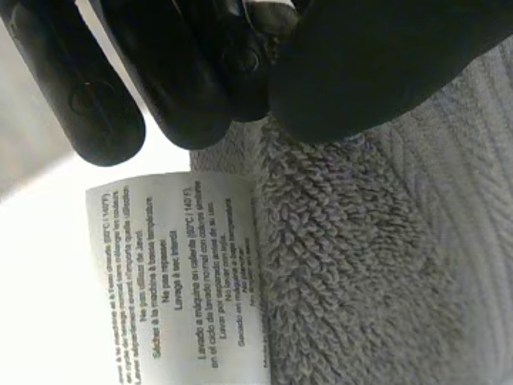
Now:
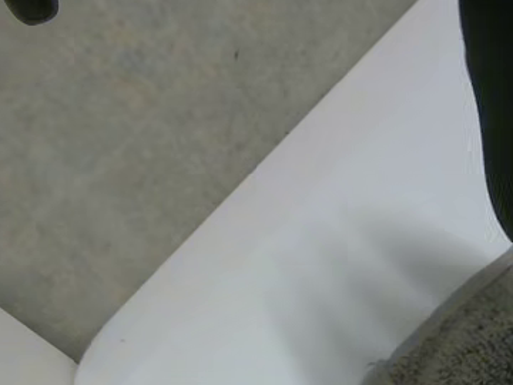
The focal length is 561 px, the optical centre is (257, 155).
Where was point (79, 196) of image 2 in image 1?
[2, 87]
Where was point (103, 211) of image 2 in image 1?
[20, 105]
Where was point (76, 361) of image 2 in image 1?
out of view
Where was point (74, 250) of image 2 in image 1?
out of view
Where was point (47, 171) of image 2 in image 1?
out of view
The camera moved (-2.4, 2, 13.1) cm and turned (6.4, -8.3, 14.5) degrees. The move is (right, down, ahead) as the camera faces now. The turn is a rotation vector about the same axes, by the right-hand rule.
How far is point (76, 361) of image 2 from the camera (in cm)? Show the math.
Match in image 1: out of view, so can't triangulate
Depth by eye: about 60.8 cm
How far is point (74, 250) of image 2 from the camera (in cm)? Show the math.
Match in image 1: out of view, so can't triangulate
Depth by eye: about 59.4 cm
